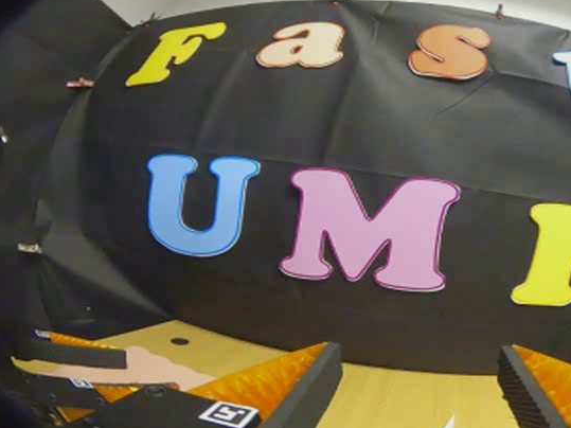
[INFO] d_depth(the spot at (280, 23), the spot at (436, 18)): 0.146 metres
[INFO] the spot at (279, 376) depth (from camera): 0.112 metres
[INFO] the spot at (310, 321) depth estimate: 0.732 metres
[INFO] closer to viewer the spot at (218, 273) vs the spot at (319, 391): the spot at (319, 391)
